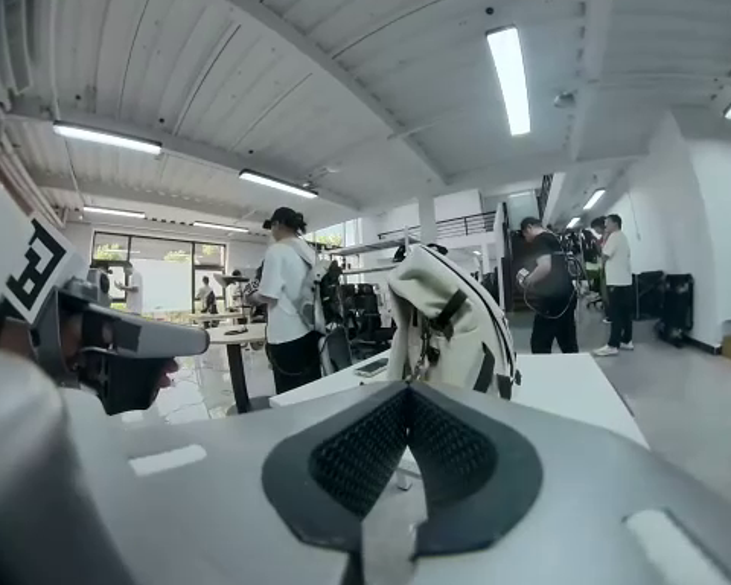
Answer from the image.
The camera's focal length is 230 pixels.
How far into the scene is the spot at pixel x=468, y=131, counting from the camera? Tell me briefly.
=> Estimated at 2.14 meters.
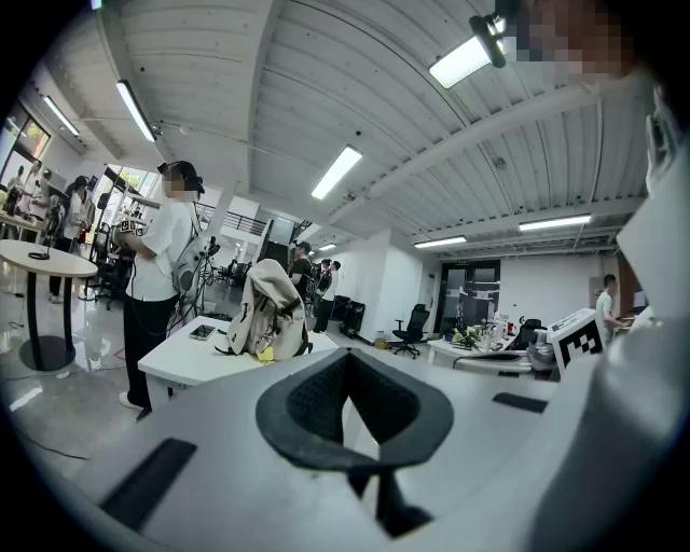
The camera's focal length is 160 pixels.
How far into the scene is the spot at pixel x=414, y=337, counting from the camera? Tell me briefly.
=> Estimated at 3.10 meters.
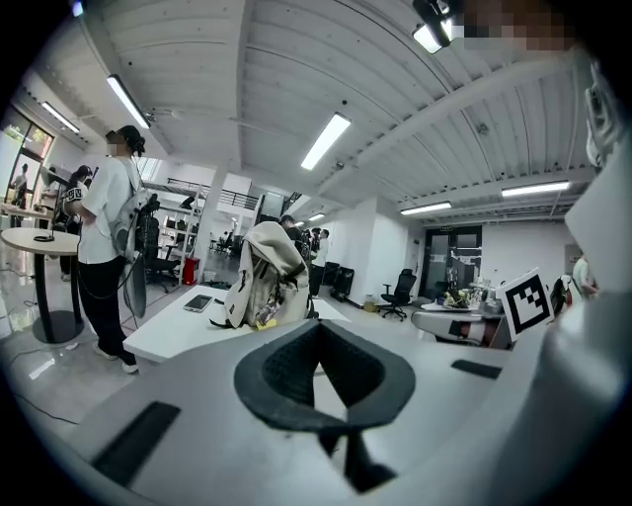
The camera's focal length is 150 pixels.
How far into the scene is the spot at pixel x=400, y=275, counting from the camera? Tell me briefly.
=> Estimated at 3.29 meters.
